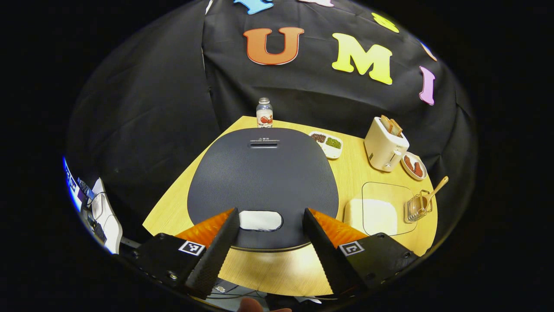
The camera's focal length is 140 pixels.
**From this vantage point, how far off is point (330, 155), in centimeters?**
Approx. 47 centimeters.

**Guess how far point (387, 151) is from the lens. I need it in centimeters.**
Approx. 35 centimeters.

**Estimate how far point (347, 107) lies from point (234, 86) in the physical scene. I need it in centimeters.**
Approx. 64 centimeters.

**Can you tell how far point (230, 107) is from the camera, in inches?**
Approx. 31 inches.

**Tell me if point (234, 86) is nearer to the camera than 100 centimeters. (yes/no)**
Yes.

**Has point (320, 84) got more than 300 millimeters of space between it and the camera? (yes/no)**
Yes.

